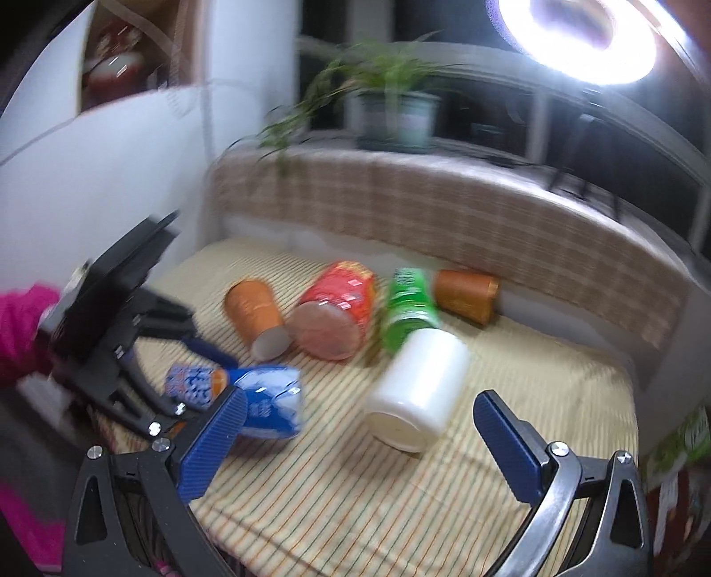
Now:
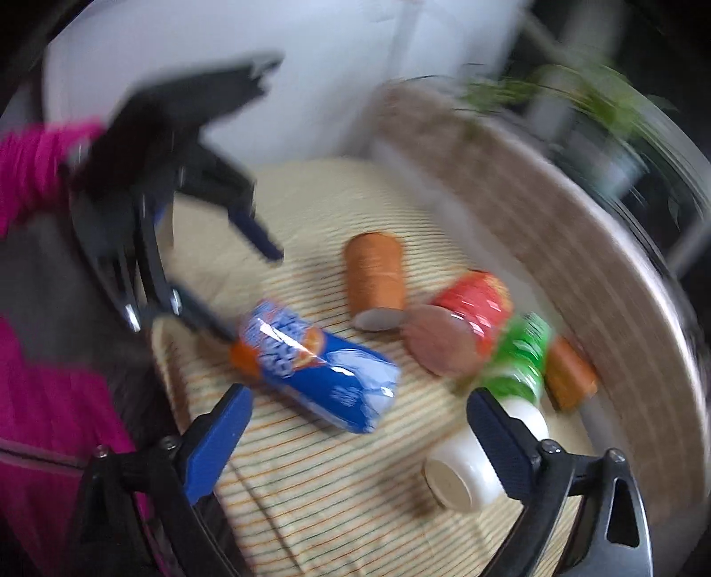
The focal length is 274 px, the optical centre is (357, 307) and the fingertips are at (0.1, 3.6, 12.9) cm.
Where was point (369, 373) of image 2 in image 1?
[272, 383]
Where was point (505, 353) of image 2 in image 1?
[387, 310]
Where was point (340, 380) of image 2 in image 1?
[252, 399]
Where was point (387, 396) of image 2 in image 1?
[295, 394]
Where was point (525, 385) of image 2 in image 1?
[415, 319]
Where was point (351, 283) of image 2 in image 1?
[240, 329]
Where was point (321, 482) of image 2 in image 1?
[294, 488]
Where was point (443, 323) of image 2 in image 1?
[319, 316]
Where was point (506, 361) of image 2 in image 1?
[389, 313]
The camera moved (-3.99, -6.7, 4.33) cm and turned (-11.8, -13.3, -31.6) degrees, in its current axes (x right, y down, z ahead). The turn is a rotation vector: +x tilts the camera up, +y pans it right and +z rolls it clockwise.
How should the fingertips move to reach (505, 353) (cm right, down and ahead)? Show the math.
Match in image 1: (387, 310)
Lens distortion: too large to triangulate
Depth by eye ≈ 24.9 cm
Right of the camera ≈ 15.2 cm
Down from the camera ≈ 4.8 cm
Offset = (right, down, depth) - fingertips = (15.2, 4.8, 24.9) - (0.1, 3.6, 12.9) = (15.1, 1.2, 12.0) cm
Between the fingers? no
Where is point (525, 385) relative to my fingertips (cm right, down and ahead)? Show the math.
Match in image 1: (415, 319)
Lens distortion: too large to triangulate
Depth by eye ≈ 21.2 cm
Right of the camera ≈ 15.6 cm
Down from the camera ≈ 7.2 cm
Offset = (right, down, depth) - fingertips = (15.6, 7.2, 21.2) - (0.1, 3.6, 12.9) = (15.5, 3.6, 8.3) cm
Between the fingers? no
